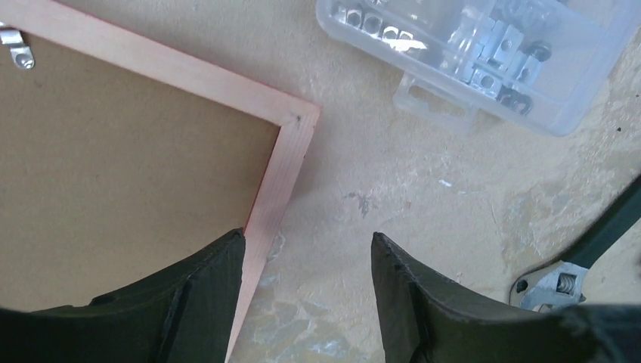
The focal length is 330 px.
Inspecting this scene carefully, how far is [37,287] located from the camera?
6.88 inches

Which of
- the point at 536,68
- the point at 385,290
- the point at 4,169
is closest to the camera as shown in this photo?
the point at 385,290

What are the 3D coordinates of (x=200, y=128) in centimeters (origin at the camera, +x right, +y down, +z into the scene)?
(-6.5, -2.9, 16.8)

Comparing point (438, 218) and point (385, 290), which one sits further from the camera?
point (438, 218)

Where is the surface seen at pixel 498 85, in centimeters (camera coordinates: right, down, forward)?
(9.5, -5.4, 17.6)

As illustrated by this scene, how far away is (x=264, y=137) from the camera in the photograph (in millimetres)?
174

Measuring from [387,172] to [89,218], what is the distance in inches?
6.49

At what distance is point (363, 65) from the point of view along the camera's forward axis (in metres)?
0.171

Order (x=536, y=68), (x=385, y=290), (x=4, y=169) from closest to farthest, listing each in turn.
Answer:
1. (x=385, y=290)
2. (x=4, y=169)
3. (x=536, y=68)

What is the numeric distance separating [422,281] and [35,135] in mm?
186

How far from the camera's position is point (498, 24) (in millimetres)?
168

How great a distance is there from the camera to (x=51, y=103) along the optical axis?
0.153 meters

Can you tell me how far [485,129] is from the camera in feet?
0.638

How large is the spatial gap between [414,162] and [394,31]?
75 millimetres

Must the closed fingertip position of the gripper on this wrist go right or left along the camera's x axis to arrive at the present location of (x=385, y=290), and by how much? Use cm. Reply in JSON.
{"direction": "right", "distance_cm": 2.9}

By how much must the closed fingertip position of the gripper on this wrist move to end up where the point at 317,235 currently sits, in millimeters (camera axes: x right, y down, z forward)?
(3, 7, 50)

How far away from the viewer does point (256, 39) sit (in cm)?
16.0

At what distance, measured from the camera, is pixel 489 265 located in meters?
0.227

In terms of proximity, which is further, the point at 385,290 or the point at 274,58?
the point at 274,58

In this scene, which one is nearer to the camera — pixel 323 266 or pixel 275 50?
pixel 275 50

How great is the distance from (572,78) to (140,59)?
0.747 feet

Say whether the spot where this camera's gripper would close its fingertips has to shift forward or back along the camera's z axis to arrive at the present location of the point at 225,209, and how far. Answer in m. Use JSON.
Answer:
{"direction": "forward", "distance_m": 0.035}

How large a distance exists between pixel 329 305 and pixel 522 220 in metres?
0.143

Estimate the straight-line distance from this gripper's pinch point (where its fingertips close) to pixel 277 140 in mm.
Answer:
51

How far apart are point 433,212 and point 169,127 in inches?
6.33

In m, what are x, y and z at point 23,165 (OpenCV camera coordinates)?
(-0.147, -0.009, 0.157)

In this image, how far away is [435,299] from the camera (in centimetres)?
7.5
